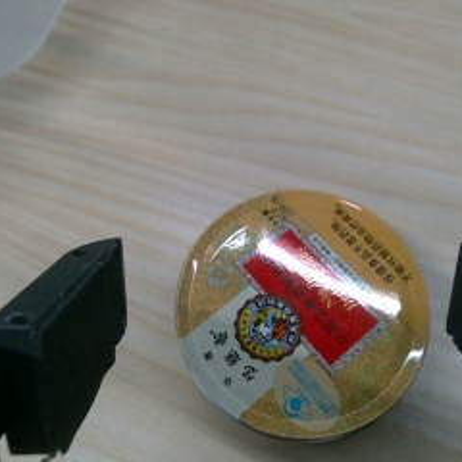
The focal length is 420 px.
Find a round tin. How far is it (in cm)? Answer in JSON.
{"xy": [305, 316], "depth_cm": 11.3}
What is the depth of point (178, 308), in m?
0.117
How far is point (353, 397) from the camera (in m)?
0.104
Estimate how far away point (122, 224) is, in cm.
15.3
